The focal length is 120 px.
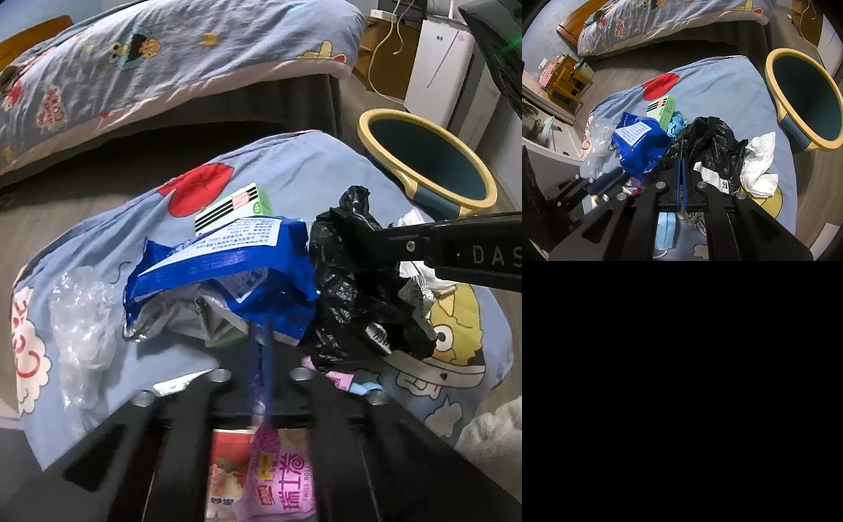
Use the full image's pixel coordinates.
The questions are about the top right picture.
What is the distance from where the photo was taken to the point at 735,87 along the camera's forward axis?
0.206 metres

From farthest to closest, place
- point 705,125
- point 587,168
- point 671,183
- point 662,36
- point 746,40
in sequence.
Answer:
point 662,36, point 746,40, point 587,168, point 705,125, point 671,183

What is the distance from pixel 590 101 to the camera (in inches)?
33.85

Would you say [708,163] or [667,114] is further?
[667,114]

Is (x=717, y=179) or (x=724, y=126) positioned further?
(x=724, y=126)

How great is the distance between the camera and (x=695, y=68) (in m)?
0.249

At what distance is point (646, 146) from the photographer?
0.146 meters

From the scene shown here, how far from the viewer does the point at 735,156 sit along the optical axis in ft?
0.476

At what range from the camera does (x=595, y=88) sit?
2.993 ft

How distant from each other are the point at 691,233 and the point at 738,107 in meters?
0.224

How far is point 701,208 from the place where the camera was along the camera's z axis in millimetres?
66

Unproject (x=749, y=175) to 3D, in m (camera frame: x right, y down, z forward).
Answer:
(0.092, 0.059, 0.141)

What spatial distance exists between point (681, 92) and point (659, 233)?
258 mm

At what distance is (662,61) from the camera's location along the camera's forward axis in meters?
0.677

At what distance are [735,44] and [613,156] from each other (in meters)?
0.554

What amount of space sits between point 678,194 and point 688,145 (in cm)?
7.4

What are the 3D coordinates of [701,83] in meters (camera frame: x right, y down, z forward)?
(0.042, -0.097, 0.234)

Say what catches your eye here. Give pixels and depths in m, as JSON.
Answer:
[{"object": "black bag", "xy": [712, 144], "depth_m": 0.150}, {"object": "quilt", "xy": [722, 90], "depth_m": 0.214}]
